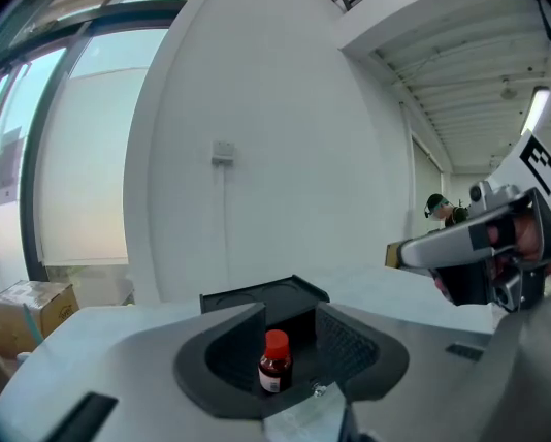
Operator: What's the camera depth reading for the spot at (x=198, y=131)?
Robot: Approximately 21.4 in.
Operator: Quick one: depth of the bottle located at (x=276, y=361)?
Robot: Approximately 5.6 in.
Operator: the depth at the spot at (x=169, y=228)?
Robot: Approximately 20.4 in.
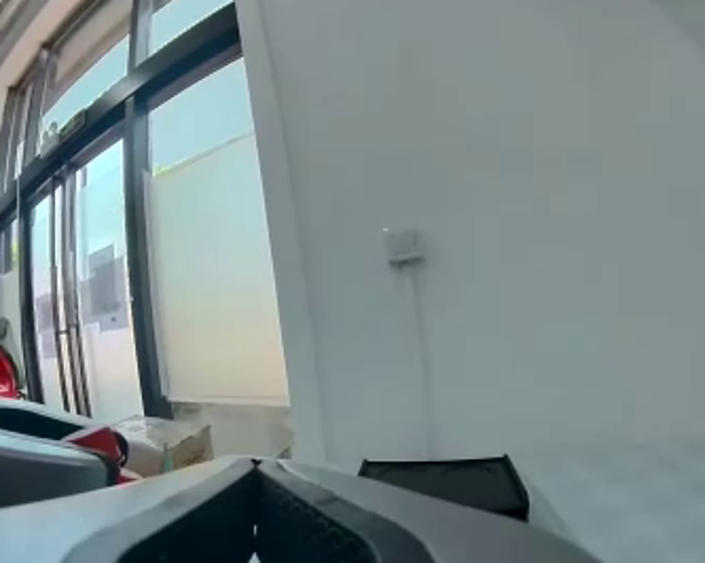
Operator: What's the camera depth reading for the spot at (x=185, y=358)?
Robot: Approximately 53.4 in.
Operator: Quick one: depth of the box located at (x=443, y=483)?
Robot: Approximately 17.3 in.
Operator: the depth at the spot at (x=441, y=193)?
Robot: Approximately 33.1 in.
